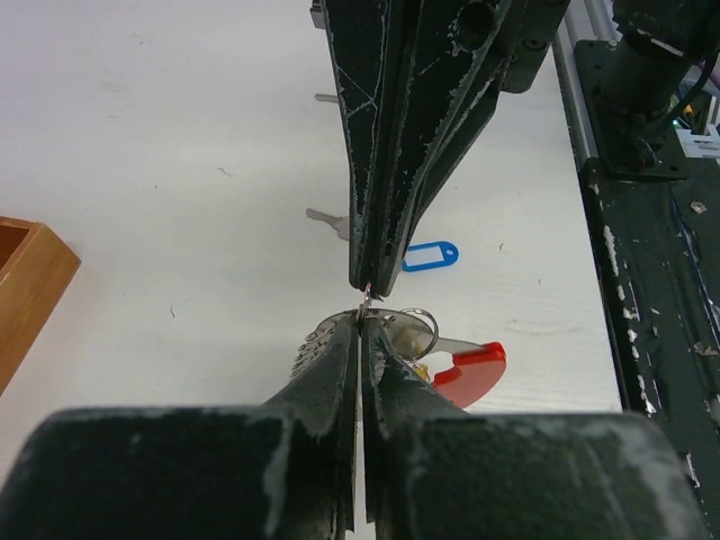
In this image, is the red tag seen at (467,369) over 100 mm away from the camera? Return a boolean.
true
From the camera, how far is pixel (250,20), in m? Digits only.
0.511
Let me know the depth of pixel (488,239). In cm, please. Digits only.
34.4
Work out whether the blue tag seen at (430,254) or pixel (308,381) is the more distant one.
blue tag seen at (430,254)
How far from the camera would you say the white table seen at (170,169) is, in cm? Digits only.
38.4
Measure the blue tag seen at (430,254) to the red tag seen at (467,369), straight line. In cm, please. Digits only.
16.1
